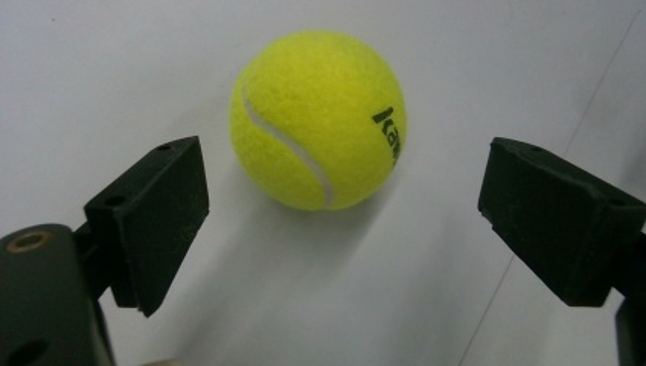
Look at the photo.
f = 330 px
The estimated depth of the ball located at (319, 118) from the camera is 9.7 cm.
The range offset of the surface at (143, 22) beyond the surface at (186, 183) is 8.9 cm.
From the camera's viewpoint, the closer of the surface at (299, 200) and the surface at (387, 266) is the surface at (299, 200).
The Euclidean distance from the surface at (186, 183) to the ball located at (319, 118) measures 4.1 cm.
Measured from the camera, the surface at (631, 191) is 18.1 cm away.
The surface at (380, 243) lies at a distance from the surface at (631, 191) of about 15.0 cm.
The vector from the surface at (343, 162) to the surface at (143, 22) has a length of 14.9 cm.
